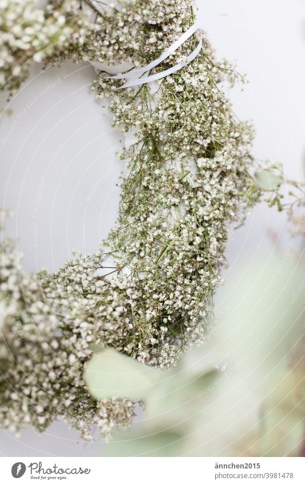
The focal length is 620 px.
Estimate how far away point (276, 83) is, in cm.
55.4
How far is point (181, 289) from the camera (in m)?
0.47
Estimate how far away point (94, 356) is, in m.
0.45
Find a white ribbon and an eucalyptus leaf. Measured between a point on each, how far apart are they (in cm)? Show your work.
White ribbon: pixel (158, 61), depth ≈ 46.6 cm
Eucalyptus leaf: pixel (119, 376), depth ≈ 46.6 cm
Gap in the image plane ≈ 23.9 cm
Depth gap = 46.6 - 46.6 = 0.0 cm
Straight-line distance = √(gap in the image plane² + depth gap²) = √(23.9² + 0.0²) = 23.9 cm
